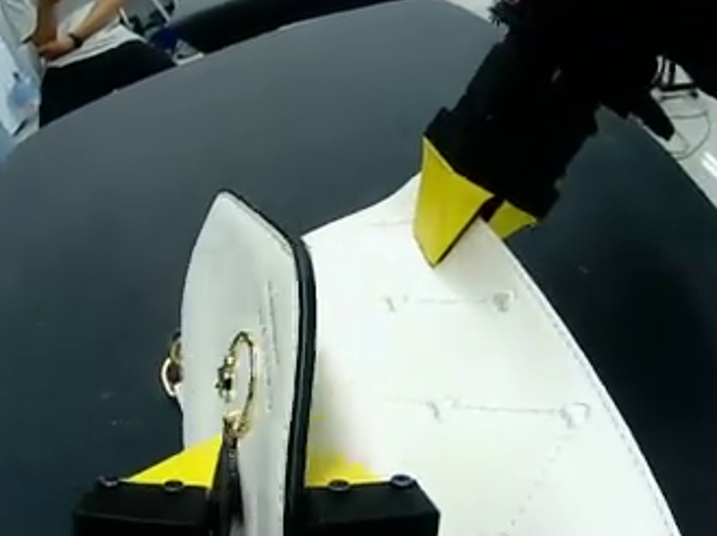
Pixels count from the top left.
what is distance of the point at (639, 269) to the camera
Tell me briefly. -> The depth is 21.0 centimetres.
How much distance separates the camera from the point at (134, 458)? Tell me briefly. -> 18.5 centimetres from the camera.
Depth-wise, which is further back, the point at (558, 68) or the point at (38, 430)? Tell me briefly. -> The point at (38, 430), I'd say.
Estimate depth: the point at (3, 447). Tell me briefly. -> About 19.3 centimetres from the camera.
